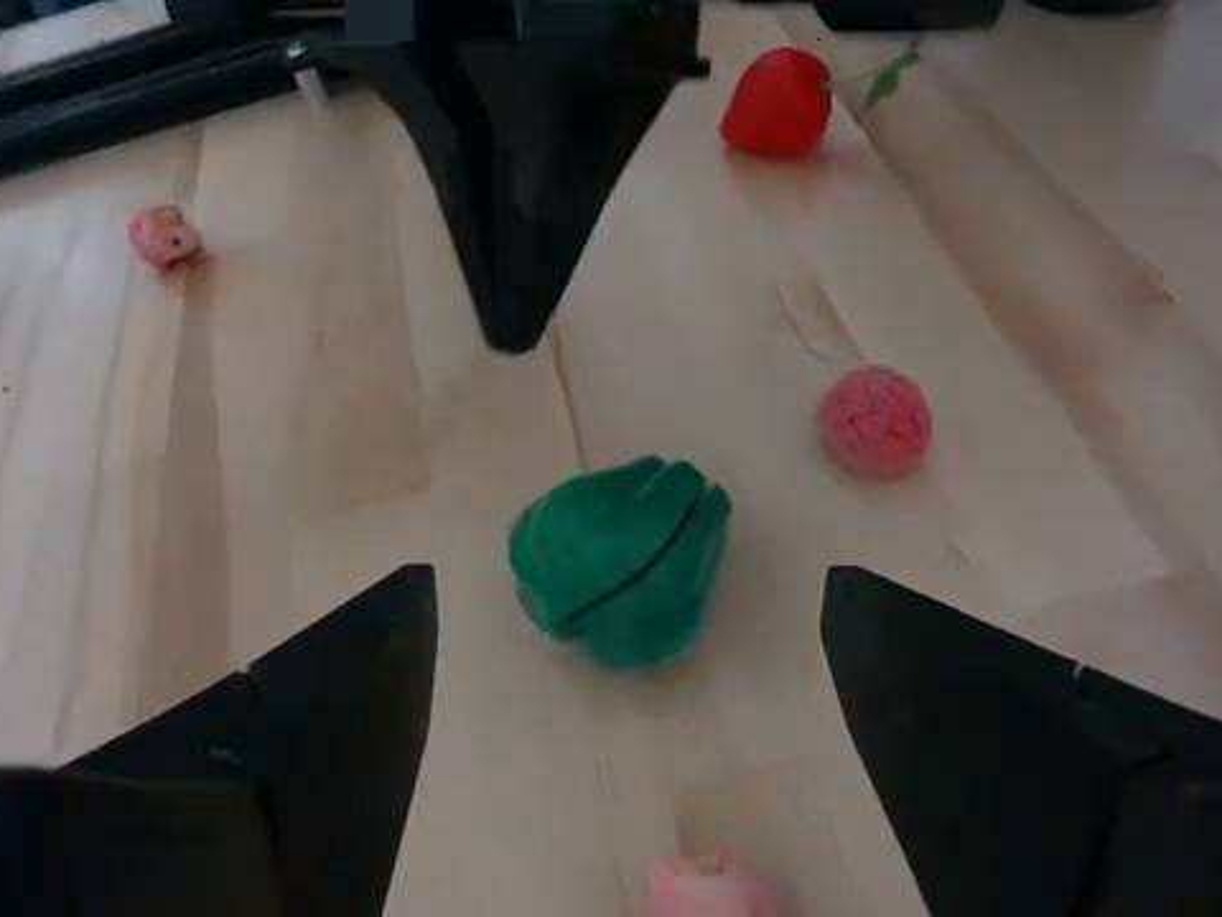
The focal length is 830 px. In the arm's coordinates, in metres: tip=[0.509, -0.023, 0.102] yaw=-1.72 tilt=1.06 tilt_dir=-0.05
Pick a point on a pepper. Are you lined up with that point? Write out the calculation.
Pepper: pixel (622, 561)
Where the gripper would land if lowered vertically: (686, 831)
Gap right in the picture ≈ -0.006 m
Gap up in the picture ≈ 0.048 m
Picture right, in the arm's axes = (cos(yaw), sin(yaw)) = (cos(-1.72), sin(-1.72)) = (-0.149, -0.989)
Picture up, in the arm's axes = (-sin(yaw), cos(yaw)) = (0.989, -0.149)
Move = gap right × picture right + gap up × picture up = -0.006 × (-0.149, -0.989) + 0.048 × (0.989, -0.149) = (0.048, -0.001) m
Goal = tip + move = (0.509, -0.023) + (0.048, -0.001) = (0.557, -0.024) m
Length of the move = √(0.048² + (-0.001)²) = 0.048 m
Lined up (within 0.02 m)? 0.048 ≥ 0.02, so no
